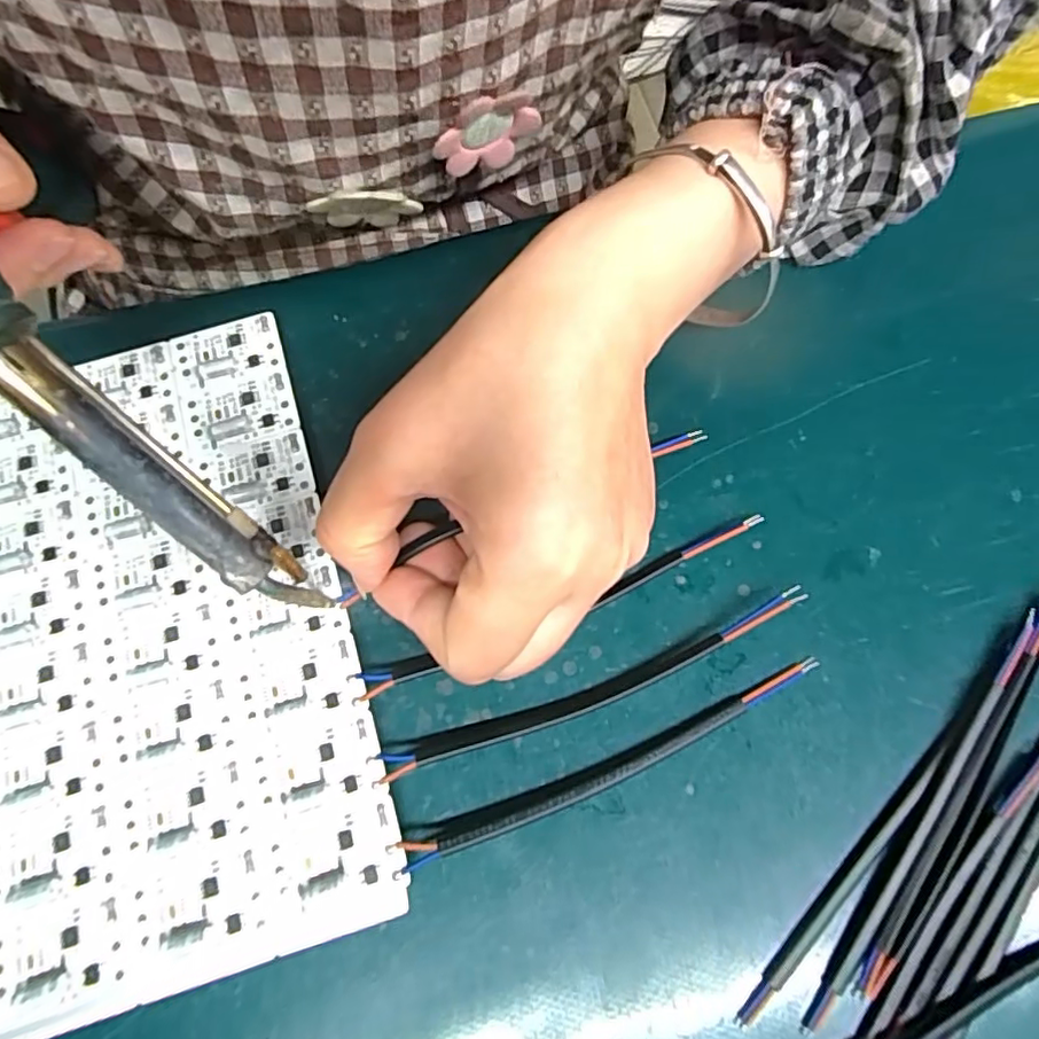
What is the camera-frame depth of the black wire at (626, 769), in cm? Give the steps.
Edges: (401, 848), (816, 666)
Real size parallel to the image plane ≈ 14.0 cm
Size in pixels = √((816 − 401)² + (848 − 666)²) = 453 px
Focal length ≈ 650 px
Distance from the camera = focal length × real size / size in pixels = 650 × 14.0 / 453 = 20.1 cm
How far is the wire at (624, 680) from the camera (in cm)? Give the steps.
Edges: (385, 765), (806, 599)
Real size parallel to the image plane ≈ 14.2 cm
Size in pixels = √((806 − 385)² + (765 − 599)²) = 453 px
Distance from the camera = focal length × real size / size in pixels = 650 × 14.2 / 453 = 20.4 cm
